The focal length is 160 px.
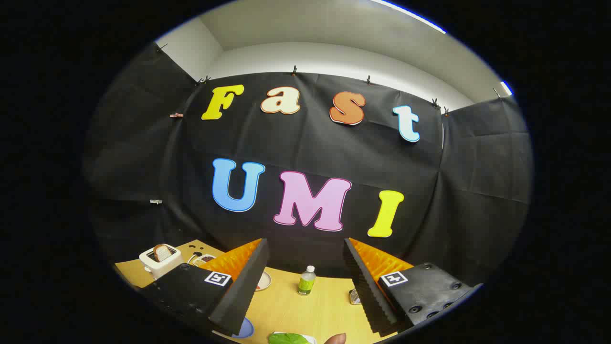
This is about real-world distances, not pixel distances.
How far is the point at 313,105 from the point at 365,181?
55.7cm

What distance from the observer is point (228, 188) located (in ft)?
2.575

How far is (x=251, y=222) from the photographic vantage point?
0.764 metres

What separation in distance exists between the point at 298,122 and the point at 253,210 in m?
0.590

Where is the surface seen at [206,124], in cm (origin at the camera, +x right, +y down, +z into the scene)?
(-69.6, -41.6, 83.0)

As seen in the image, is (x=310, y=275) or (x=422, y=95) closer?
(x=310, y=275)

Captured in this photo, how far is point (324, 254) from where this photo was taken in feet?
2.397

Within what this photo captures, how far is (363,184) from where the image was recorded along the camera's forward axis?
0.748 meters

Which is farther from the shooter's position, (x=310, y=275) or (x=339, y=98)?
(x=339, y=98)

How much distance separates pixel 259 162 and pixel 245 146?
0.465 feet

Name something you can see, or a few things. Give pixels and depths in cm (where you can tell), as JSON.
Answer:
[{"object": "small clear bottle", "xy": [307, 280]}, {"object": "white toaster", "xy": [159, 262]}, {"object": "blue round disc", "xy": [246, 328]}, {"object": "pale wooden counter", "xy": [314, 310]}, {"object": "white plate", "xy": [263, 281], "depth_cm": 56.3}, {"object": "white tray", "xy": [309, 338]}]

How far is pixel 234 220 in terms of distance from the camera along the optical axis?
0.775 m

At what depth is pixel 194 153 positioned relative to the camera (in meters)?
0.817

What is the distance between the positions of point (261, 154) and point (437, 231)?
1.230 meters

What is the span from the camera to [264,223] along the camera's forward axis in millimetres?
759

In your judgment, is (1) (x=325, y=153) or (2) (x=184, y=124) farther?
(2) (x=184, y=124)

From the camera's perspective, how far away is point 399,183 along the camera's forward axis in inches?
29.27

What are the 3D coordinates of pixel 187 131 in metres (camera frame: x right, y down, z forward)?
(-0.897, -0.397, 0.836)
